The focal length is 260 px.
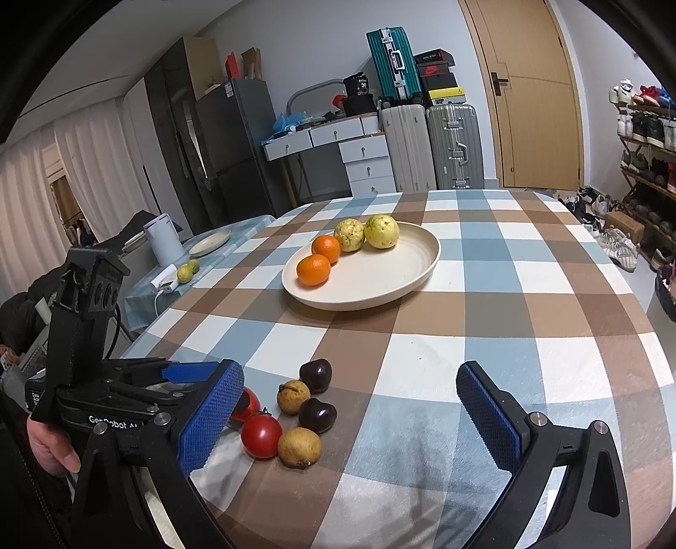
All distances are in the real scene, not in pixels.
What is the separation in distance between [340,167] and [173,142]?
2.148 m

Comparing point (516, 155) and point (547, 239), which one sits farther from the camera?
point (516, 155)

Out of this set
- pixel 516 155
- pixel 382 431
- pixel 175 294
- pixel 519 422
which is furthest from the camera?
pixel 516 155

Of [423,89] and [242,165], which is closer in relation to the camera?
[423,89]

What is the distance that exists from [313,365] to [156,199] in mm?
3914

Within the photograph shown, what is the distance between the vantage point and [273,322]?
0.292m

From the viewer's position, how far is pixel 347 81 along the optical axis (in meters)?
1.577

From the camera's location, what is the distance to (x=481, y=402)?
8.5 cm

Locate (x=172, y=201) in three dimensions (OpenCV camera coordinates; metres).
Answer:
(-2.373, -1.215, 2.725)

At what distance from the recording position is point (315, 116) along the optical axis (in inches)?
85.71

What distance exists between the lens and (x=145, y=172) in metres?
2.461

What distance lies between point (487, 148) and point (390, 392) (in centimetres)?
268.3

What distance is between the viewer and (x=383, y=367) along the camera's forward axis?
207mm

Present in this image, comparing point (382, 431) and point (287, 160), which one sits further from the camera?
point (287, 160)

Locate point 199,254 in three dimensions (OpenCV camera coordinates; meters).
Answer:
(-0.613, -0.157, 0.926)

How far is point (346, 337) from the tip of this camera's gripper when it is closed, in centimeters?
11.7

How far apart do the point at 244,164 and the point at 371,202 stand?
2151 millimetres

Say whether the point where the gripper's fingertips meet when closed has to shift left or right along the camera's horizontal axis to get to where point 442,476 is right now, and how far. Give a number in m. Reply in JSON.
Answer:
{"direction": "right", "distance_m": 0.055}

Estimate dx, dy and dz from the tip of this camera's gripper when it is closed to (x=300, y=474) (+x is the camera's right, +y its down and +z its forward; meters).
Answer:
(-0.035, 0.086, 0.012)

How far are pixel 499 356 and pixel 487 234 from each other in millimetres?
238

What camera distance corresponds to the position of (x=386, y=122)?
163.0 cm

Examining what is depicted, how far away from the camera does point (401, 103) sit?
5.140 ft

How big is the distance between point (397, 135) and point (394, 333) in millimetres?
1903

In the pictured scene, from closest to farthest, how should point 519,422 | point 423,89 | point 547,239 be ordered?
point 519,422, point 547,239, point 423,89

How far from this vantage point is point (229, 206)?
8.348 feet

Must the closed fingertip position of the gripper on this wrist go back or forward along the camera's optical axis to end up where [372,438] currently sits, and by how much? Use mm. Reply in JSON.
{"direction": "forward", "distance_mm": 27}

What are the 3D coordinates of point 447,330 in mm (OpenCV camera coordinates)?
(88, 34, 221)
